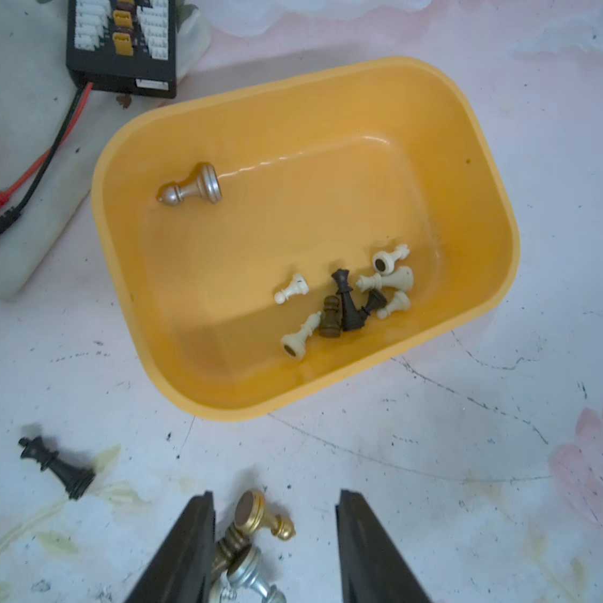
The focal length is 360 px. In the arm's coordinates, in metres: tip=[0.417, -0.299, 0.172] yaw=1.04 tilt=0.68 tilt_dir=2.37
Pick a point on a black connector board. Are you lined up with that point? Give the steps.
Black connector board: at (121, 36)
Where the gripper would land if it went straight down: (233, 437)
Gap right in the picture ≈ -0.080 m
Gap up in the picture ≈ 0.238 m
Picture right, in the arm's axes = (cos(yaw), sin(yaw)) = (cos(1.04), sin(1.04)) = (0.506, 0.862)
Picture up, in the arm's axes = (-sin(yaw), cos(yaw)) = (-0.862, 0.506)
Move = gap right · picture right + gap up · picture up = -0.080 · (0.506, 0.862) + 0.238 · (-0.862, 0.506) = (-0.246, 0.051) m
Target = tip + move = (0.417, -0.299) + (-0.246, 0.051) = (0.171, -0.248) m
Length of the move = √((-0.246)² + 0.051²) = 0.251 m
Lined up (within 0.02 m)? 0.251 ≥ 0.02, so no
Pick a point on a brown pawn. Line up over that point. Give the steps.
Brown pawn: at (331, 303)
Where the gripper would land if it went straight down: (233, 437)
Gap right in the picture ≈ 0.068 m
Gap up in the picture ≈ 0.086 m
Picture right, in the arm's axes = (cos(yaw), sin(yaw)) = (cos(1.04), sin(1.04)) = (0.506, 0.862)
Picture up, in the arm's axes = (-sin(yaw), cos(yaw)) = (-0.862, 0.506)
Move = gap right · picture right + gap up · picture up = 0.068 · (0.506, 0.862) + 0.086 · (-0.862, 0.506) = (-0.040, 0.102) m
Target = tip + move = (0.417, -0.299) + (-0.040, 0.102) = (0.377, -0.197) m
Length of the move = √((-0.040)² + 0.102²) = 0.110 m
Lined up before the move (within 0.02 m)? 0.110 ≥ 0.02, so no
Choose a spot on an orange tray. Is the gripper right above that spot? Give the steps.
Orange tray: at (349, 154)
Where the gripper would land if it went straight down: (233, 437)
Gap right in the picture ≈ 0.086 m
Gap up in the picture ≈ 0.199 m
Picture right, in the arm's axes = (cos(yaw), sin(yaw)) = (cos(1.04), sin(1.04)) = (0.506, 0.862)
Picture up, in the arm's axes = (-sin(yaw), cos(yaw)) = (-0.862, 0.506)
Move = gap right · picture right + gap up · picture up = 0.086 · (0.506, 0.862) + 0.199 · (-0.862, 0.506) = (-0.128, 0.175) m
Target = tip + move = (0.417, -0.299) + (-0.128, 0.175) = (0.289, -0.124) m
Length of the move = √((-0.128)² + 0.175²) = 0.217 m
Lined up (within 0.02 m)? 0.217 ≥ 0.02, so no
